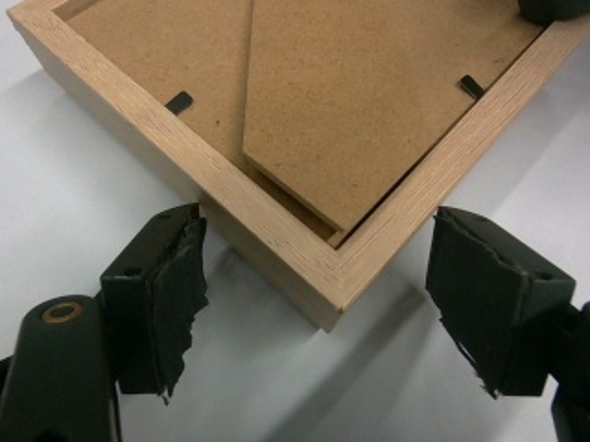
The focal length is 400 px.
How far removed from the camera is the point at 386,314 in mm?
107

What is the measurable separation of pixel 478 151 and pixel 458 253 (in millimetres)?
24

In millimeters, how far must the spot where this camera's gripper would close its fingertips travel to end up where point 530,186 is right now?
71

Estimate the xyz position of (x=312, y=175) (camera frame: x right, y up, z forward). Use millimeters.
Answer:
(3, 9, 80)

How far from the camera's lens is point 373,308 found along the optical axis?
0.353 ft

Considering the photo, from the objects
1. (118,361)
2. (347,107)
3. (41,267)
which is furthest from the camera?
(41,267)

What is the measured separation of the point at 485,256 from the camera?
72mm

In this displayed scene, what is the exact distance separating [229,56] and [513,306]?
8.5 cm

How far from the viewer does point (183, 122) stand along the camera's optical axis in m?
0.089

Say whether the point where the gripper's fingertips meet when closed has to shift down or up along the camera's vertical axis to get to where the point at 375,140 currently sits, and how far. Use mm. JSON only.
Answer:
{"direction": "up", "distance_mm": 25}

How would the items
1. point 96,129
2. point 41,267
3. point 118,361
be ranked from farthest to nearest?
point 96,129 > point 41,267 > point 118,361

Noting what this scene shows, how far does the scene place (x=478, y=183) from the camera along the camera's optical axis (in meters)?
0.126

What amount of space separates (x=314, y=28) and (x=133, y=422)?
4.13 inches

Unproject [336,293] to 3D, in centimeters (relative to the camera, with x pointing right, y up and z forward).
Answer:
(0.8, -1.4, 7.5)

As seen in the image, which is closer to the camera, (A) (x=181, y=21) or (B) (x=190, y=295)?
(B) (x=190, y=295)

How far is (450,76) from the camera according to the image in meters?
0.099

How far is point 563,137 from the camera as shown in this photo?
13.5 cm

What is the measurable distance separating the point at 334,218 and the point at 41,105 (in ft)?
0.379

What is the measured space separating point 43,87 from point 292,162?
10.9 cm

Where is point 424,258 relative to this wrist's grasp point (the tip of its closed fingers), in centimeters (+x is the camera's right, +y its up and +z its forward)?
(3.1, -0.3, 0.0)

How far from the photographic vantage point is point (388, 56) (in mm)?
97

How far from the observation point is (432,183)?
0.276 feet

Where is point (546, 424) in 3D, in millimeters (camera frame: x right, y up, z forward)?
(59, -48, 95)

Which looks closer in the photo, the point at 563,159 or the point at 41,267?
the point at 41,267

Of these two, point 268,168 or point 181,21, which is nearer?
point 268,168

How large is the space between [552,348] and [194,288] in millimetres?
64

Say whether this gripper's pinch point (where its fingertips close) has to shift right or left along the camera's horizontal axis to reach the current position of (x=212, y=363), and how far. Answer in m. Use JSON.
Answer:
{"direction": "left", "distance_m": 0.026}
